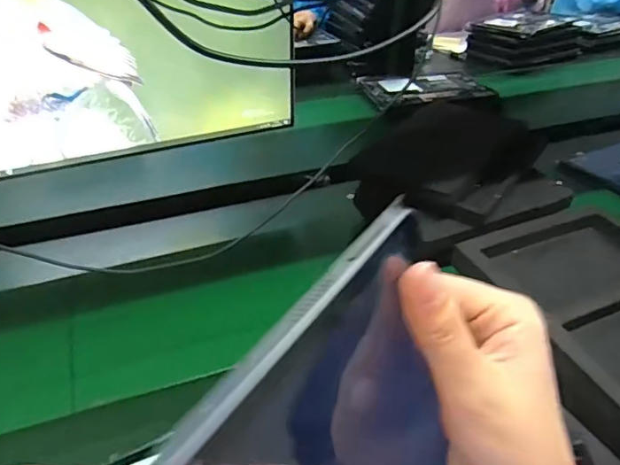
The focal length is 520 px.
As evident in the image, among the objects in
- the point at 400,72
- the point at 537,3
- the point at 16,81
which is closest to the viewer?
the point at 16,81

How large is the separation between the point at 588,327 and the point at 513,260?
101mm

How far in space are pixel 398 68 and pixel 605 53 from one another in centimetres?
63.6

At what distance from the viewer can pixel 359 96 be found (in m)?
1.115

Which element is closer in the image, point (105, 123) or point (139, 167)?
point (105, 123)

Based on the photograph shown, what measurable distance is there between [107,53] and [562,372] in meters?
0.591

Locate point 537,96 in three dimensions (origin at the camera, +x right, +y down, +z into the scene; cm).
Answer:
(55.5, -33.4, 125.4)

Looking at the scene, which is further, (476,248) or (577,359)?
(476,248)

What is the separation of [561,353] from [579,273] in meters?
0.105

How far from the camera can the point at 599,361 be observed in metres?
0.472

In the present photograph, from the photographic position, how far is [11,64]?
57.0cm

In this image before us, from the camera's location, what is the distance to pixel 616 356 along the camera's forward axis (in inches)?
18.46

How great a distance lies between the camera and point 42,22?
55.4 centimetres

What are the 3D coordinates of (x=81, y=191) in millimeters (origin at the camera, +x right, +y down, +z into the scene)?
(-421, -76, 947)

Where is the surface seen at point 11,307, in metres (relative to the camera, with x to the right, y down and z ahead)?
(-0.352, 0.088, 0.610)

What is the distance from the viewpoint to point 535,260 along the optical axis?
566 mm

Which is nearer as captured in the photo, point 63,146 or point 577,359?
point 577,359

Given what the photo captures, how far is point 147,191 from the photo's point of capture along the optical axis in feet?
3.330

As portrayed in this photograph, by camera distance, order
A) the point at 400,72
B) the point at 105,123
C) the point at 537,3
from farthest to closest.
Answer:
the point at 537,3
the point at 400,72
the point at 105,123

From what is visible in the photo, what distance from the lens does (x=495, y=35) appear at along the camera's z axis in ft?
4.032

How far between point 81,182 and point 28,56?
0.399 metres

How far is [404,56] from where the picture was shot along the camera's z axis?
43.43 inches

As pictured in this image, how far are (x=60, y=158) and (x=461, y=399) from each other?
610mm
